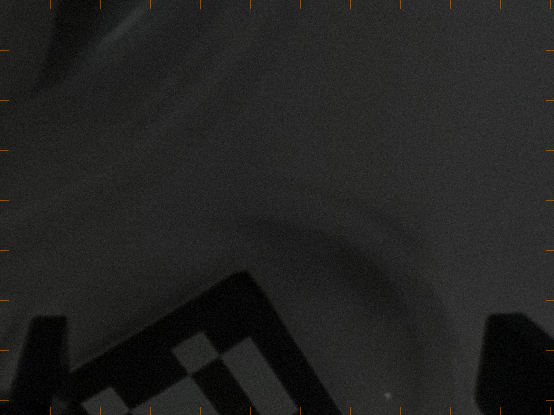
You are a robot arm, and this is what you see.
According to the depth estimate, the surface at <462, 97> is 16.9 cm from the camera.
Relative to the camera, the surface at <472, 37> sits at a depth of 16.6 cm.
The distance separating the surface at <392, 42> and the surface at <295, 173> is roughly 3.2 cm.
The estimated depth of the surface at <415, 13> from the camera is 16.1 cm.
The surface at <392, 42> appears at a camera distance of 16.2 cm.
